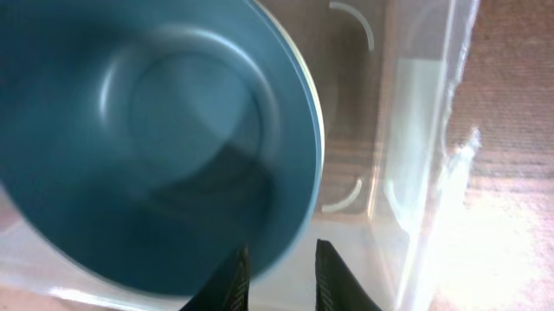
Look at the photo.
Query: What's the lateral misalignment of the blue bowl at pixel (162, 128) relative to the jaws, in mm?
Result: 79mm left.
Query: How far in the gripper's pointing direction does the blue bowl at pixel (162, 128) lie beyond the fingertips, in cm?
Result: 11.3cm.
